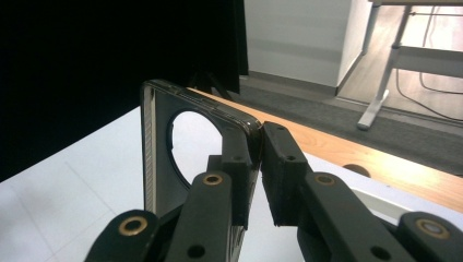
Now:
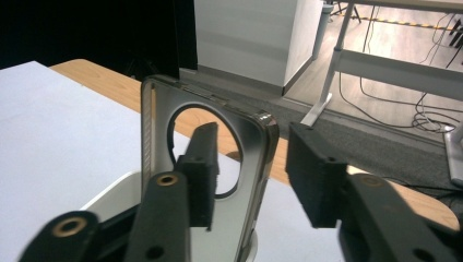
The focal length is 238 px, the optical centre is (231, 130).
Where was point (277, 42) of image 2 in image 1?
[329, 44]
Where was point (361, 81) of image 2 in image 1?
[421, 75]
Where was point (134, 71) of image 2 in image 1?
[197, 83]
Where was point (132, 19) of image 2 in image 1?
[195, 37]
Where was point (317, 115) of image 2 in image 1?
[375, 113]
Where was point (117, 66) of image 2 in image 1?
[184, 80]
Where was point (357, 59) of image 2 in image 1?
[417, 54]
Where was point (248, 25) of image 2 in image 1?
[299, 31]
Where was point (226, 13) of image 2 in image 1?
[277, 21]
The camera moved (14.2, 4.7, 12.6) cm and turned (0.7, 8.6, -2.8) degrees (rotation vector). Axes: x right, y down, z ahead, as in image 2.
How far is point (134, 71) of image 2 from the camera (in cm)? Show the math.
Match in image 1: (197, 83)
Lens distortion: small
Corrected for the turn = (197, 83) rotated by (-0.7, -8.6, 2.8) degrees = (162, 82)
Shift in x = 162 − 134 = 28 px
Pixels from centre = 162 − 231 = -69 px
Depth = (focal length × move right − pixels from centre × move ahead) / shift = (238 × 14.2 − (-69) × 12.6) / 28 = (3379.6 − (-869.4)) / 28 = 4249 / 28 = 151.8 cm
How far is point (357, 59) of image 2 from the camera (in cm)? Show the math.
Match in image 1: (417, 54)
Lens distortion: small
Corrected for the turn = (417, 54) rotated by (-0.7, -8.6, 2.8) degrees = (368, 72)
Shift in y = 72 − 59 = 13 px
Pixels from centre = 72 − 130 = -58 px
Depth = (focal length × move down − pixels from centre × move ahead) / shift = (238 × 4.7 − (-58) × 12.6) / 13 = (1118.6 − (-730.8)) / 13 = 1849.4 / 13 = 142.3 cm
